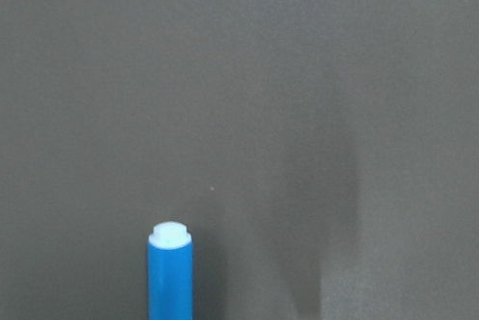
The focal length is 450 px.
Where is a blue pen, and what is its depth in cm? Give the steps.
Position in the image: (169, 245)
Opposite edges: (149, 284), (191, 284)
Size in the image = 191 - 149 = 42 px
Actual size ≈ 1.4 cm
Depth = focal length · actual size / size in the image = 450 · 1.4 / 42 = 15.0 cm
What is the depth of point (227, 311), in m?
0.164
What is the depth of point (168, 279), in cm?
14.4
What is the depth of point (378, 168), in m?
0.161
